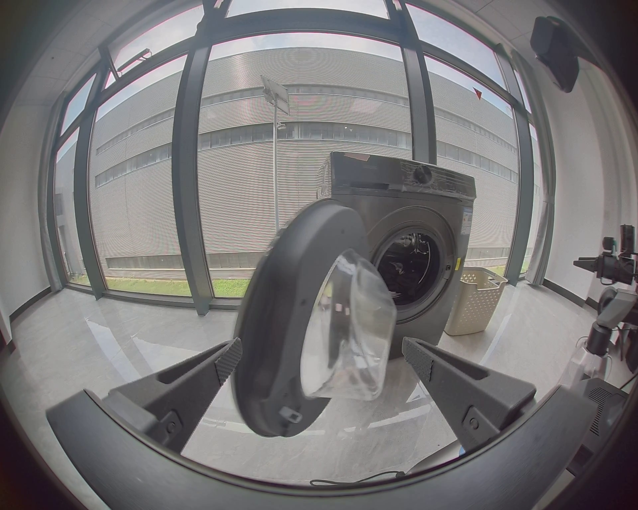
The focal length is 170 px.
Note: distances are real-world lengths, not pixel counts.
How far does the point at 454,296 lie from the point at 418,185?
53.7 cm

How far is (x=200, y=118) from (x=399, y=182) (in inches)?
50.53

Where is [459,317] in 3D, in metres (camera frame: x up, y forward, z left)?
(-0.351, 0.766, -0.788)

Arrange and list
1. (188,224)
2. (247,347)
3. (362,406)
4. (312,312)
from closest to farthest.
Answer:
(247,347) → (312,312) → (362,406) → (188,224)

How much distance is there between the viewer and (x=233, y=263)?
1.108 meters

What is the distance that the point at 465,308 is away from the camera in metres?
0.741

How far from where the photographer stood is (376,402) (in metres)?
0.525

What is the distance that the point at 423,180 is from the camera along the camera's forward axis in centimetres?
47.2

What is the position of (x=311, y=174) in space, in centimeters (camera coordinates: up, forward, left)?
(48.6, 98.4, 3.6)

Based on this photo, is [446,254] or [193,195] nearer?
[446,254]

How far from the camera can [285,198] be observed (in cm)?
101.3

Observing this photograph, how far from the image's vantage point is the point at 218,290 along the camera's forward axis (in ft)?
3.775

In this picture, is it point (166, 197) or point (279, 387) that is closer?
point (279, 387)

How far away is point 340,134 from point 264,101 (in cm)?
53.7

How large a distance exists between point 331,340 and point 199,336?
1.031 metres

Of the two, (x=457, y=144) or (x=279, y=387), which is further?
(x=457, y=144)

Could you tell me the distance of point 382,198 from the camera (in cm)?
48.4

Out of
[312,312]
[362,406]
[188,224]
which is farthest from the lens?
[188,224]

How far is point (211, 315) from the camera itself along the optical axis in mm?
1046

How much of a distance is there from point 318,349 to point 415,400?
66.9cm

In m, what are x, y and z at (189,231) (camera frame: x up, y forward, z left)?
(0.141, 0.911, 0.789)

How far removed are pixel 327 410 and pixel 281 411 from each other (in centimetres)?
52.9

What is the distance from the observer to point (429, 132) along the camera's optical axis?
2.606 feet
